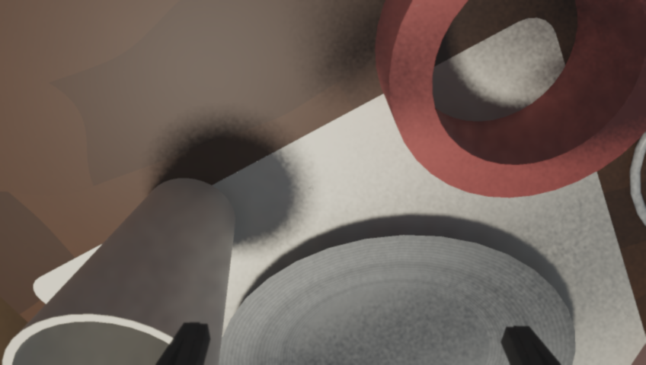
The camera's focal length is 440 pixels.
is the surface at x=644, y=109 behind the surface at x=465, y=198 depth-wise
A: No
B: Yes
A
Can you tell me which is farther away, the cup @ x=140, y=285 or the surface at x=421, y=169?
A: the surface at x=421, y=169
B: the cup @ x=140, y=285
A
From this vantage point, how far off is the surface at x=251, y=326?
A: 27.0cm
B: 45.8cm
A
In this picture, how far from the camera is the surface at x=418, y=17?
A: 41.4cm
B: 15.0cm
C: 68.9cm
D: 24.9cm
B
Checking: how far is the surface at x=465, y=159 from the cup @ x=140, y=285?
A: 13.2cm
B: 7.8cm
C: 22.4cm
A
